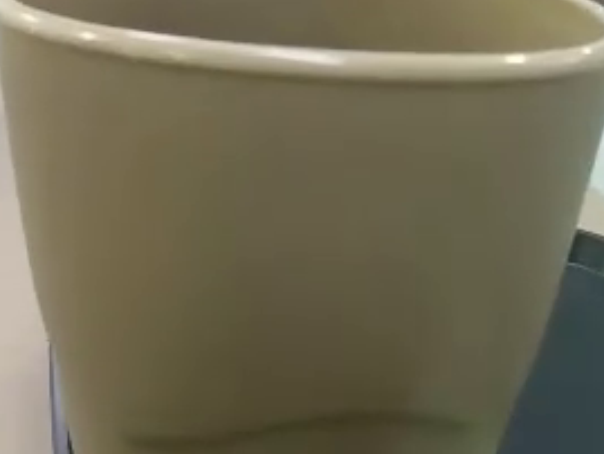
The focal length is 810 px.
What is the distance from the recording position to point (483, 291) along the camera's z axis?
0.289 ft

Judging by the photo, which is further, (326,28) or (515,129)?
(326,28)

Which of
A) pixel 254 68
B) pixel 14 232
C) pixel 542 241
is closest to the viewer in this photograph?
pixel 254 68

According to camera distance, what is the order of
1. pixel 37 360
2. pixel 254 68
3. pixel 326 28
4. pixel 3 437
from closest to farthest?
pixel 254 68, pixel 326 28, pixel 3 437, pixel 37 360

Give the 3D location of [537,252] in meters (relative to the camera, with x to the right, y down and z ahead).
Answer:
(0.027, 0.003, 0.092)

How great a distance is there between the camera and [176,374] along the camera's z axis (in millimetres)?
90

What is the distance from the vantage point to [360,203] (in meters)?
0.077

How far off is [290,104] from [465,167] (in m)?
0.019

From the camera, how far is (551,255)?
3.75 inches

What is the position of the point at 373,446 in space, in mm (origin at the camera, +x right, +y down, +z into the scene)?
(9, 26, 96)

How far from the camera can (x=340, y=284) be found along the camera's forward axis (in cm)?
8.1

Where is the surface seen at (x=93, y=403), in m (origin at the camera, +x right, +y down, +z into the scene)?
(-0.027, 0.023, 0.103)

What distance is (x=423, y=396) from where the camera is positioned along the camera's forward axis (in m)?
0.093

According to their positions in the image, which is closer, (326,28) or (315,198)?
(315,198)

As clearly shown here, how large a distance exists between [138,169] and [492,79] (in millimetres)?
35

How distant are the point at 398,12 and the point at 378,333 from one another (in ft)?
0.251

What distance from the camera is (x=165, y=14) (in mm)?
138

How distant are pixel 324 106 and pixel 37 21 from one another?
32 mm

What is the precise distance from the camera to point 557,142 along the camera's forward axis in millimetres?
84

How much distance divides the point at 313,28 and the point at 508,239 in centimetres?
7.5

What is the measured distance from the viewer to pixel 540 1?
12.2 cm
